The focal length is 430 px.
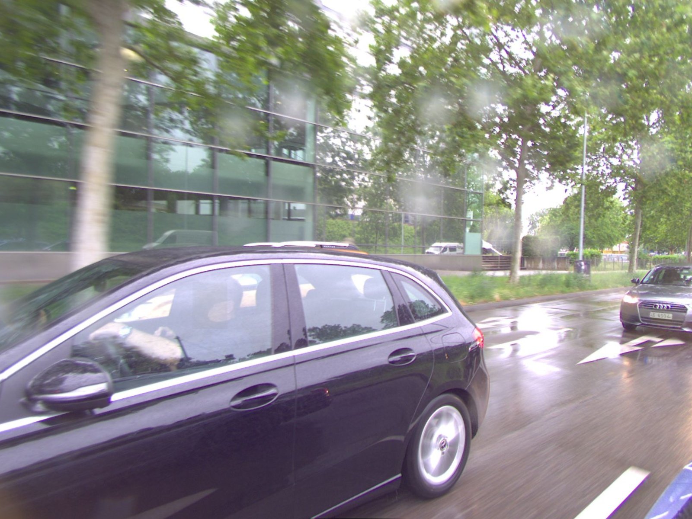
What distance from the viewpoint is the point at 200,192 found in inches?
712

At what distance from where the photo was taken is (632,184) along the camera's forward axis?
25.3 m

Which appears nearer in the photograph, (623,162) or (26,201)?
(26,201)

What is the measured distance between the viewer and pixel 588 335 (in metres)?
8.14

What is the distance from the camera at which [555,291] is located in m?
15.6

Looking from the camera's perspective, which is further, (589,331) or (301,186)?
(301,186)

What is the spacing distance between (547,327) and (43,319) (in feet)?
28.7

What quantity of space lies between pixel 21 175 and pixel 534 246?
1358 inches

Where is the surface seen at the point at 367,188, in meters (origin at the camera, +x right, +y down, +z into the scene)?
(1.96, -6.18, 38.52)

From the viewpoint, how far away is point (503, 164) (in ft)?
66.1

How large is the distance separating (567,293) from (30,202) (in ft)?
62.6

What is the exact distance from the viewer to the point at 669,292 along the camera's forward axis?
802 centimetres

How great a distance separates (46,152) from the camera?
48.6ft

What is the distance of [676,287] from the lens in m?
7.94

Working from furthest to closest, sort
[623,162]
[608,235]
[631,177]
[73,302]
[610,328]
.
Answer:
[608,235], [631,177], [623,162], [610,328], [73,302]

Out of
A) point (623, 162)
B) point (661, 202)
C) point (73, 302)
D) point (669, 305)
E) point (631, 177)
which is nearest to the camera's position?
point (73, 302)

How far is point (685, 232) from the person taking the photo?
40218 millimetres

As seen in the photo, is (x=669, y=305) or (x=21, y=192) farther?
(x=21, y=192)

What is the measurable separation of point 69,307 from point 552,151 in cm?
1716

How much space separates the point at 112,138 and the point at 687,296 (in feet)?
35.8

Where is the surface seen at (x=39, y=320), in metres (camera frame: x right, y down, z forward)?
(-1.81, 0.35, 2.58)

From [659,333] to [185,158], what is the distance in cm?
1700

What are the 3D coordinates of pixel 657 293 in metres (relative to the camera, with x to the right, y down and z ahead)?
(6.00, 0.62, 8.17)
